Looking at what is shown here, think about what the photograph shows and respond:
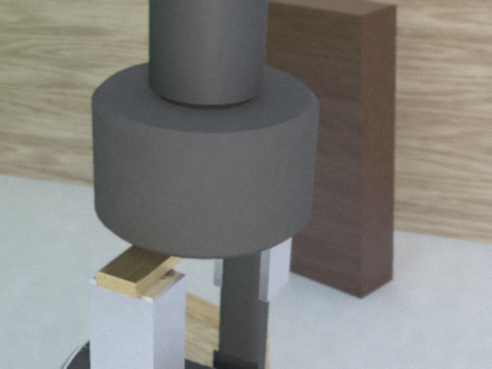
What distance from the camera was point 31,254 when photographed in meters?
2.862

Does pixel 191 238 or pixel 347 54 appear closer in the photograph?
pixel 191 238

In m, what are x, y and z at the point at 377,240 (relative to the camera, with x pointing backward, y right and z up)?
(-2.517, 0.332, -0.141)

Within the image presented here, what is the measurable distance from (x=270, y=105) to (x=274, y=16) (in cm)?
212.6

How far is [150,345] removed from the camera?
33.7 centimetres

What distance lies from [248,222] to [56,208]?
113.88 inches

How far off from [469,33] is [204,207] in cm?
238.2

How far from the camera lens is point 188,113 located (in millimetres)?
336

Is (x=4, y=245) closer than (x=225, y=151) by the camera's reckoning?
No

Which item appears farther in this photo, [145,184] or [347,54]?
[347,54]

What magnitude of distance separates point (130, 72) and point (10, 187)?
10.089 ft

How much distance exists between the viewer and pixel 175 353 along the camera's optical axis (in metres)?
0.353

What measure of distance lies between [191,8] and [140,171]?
0.184ft

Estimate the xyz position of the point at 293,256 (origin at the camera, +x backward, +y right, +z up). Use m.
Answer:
(-2.658, 0.127, -0.192)

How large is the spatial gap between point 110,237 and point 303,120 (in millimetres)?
2650

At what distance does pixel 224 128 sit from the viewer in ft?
1.068

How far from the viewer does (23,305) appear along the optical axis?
2586mm

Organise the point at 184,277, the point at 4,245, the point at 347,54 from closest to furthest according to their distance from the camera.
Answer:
the point at 184,277, the point at 347,54, the point at 4,245

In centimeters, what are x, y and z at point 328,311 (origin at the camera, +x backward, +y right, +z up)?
(-248.6, 20.7, -31.9)

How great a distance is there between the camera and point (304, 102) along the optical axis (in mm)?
350

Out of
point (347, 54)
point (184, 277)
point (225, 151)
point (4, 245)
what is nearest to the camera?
point (225, 151)

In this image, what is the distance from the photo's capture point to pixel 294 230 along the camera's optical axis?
0.354m

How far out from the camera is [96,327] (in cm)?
34.6
